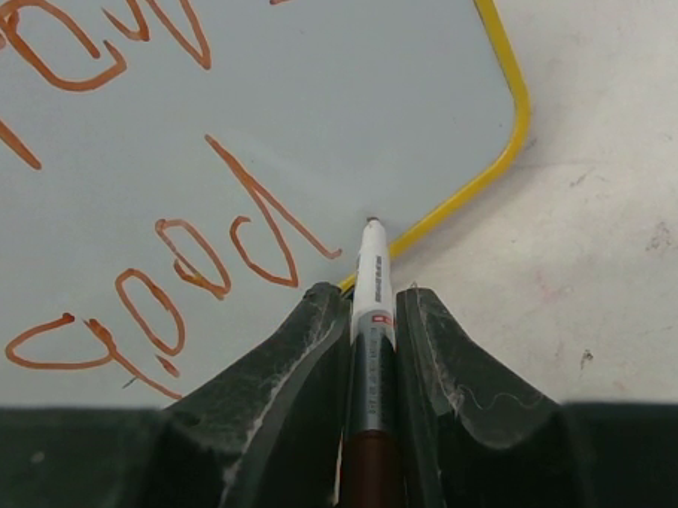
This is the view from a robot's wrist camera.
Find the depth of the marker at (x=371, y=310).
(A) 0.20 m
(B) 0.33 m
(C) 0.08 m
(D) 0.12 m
(D)

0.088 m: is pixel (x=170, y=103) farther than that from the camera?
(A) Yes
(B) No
(A)

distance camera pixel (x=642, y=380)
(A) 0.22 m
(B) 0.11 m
(A)

